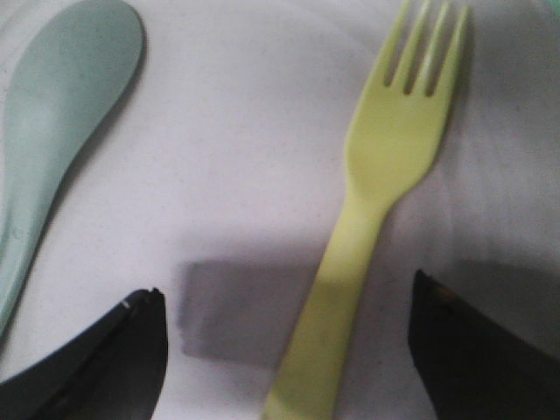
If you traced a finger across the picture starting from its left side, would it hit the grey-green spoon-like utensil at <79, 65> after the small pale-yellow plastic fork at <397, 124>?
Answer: No.
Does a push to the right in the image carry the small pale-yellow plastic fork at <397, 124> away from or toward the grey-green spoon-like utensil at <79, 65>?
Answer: Away from.
